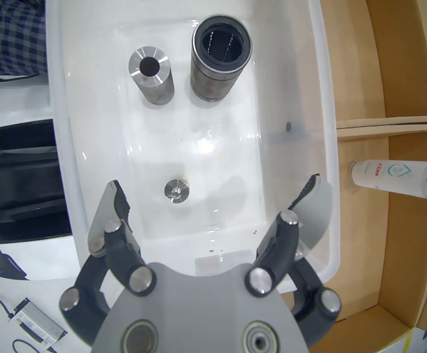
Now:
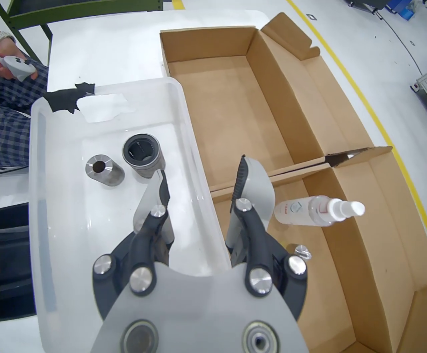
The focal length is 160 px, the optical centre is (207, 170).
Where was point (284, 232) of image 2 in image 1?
[353, 194]
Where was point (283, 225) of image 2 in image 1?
[356, 187]
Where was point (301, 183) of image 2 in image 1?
[387, 141]
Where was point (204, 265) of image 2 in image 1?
[261, 217]
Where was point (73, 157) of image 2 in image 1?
[101, 54]
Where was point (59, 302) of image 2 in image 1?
hidden
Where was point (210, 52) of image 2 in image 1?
out of view
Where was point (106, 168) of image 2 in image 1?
[161, 71]
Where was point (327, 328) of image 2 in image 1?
[359, 289]
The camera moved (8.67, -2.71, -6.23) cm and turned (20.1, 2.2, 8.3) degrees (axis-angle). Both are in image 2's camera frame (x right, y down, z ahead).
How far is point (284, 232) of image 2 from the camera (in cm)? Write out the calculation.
In image 1: (353, 194)
Lens distortion: too large to triangulate
Depth by eye ~ 28.1 cm
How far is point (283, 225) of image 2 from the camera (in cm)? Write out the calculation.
In image 1: (356, 187)
Lens distortion: too large to triangulate
Depth by eye ~ 28.4 cm
